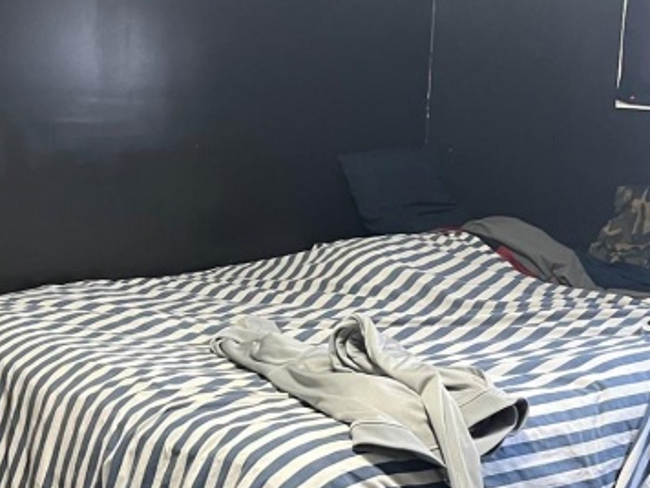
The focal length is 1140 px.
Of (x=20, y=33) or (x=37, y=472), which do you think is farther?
(x=20, y=33)

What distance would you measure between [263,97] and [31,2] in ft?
2.76

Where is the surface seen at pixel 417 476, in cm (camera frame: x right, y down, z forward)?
(15, 39, 192)

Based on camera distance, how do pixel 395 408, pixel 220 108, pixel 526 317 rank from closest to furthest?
pixel 395 408
pixel 526 317
pixel 220 108

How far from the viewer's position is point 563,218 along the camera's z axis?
3.70 metres

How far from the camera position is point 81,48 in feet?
10.1

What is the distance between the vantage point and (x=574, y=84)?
3635mm

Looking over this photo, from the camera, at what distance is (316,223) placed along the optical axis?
3.76 metres

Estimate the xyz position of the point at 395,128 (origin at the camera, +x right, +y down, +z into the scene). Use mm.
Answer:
(233, -389, 3926)

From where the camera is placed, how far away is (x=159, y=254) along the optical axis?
11.1 ft

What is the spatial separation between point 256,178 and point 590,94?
3.44 ft

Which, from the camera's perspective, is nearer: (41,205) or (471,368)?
(471,368)

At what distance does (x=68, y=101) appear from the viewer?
10.1 feet

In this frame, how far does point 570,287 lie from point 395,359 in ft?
3.40

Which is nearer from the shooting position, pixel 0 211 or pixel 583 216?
pixel 0 211

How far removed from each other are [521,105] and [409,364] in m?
1.75

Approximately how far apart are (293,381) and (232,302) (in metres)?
0.87

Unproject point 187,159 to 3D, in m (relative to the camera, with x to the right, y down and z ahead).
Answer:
(-0.41, -0.25, 3.39)

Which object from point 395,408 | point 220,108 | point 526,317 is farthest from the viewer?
point 220,108

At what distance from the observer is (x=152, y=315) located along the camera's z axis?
9.23ft

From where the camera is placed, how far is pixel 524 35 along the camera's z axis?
3.72m

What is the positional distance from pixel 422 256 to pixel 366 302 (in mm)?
244

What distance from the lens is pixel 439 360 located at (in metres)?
2.50
